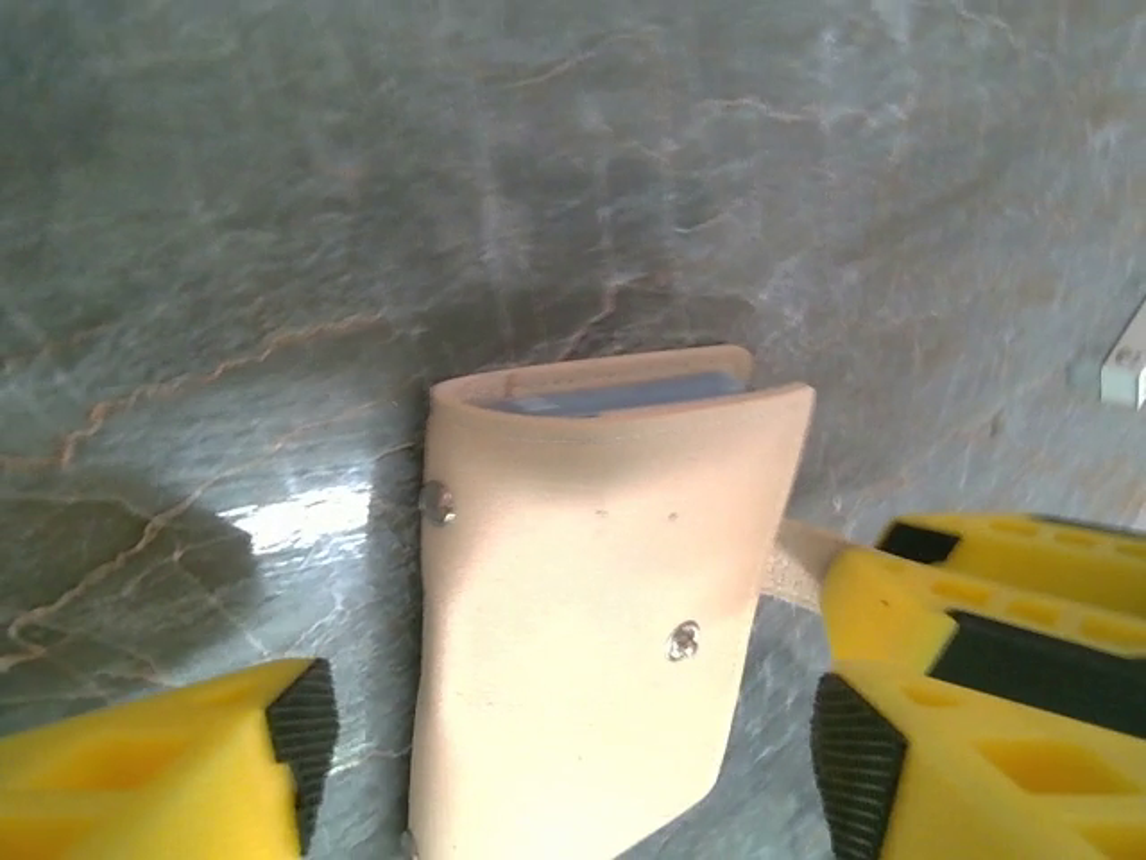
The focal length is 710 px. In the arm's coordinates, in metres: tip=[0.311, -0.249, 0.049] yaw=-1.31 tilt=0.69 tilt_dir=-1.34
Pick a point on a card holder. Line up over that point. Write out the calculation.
Card holder: at (591, 593)
Spot straight below the gripper: (483, 608)
Error right in the picture: about 0.018 m
Error up in the picture: about -0.005 m (measured parallel to the ground, though from here the point appears above the landing spot)
Picture right, in the arm's axes = (cos(yaw), sin(yaw)) = (cos(-1.31), sin(-1.31)) = (0.258, -0.966)
Picture up, in the arm's axes = (-sin(yaw), cos(yaw)) = (0.966, 0.258)
Move = error right * picture right + error up * picture up = 0.018 * (0.258, -0.966) + (-0.005) * (0.966, 0.258) = (0.000, -0.019) m
New position = tip + move = (0.311, -0.249) + (0.000, -0.019) = (0.311, -0.268) m
Length of the move = sqrt(0.000^2 + (-0.019)^2) = 0.019 m
Lined up before the move (within 0.02 m)? 0.019 < 0.02, so yes
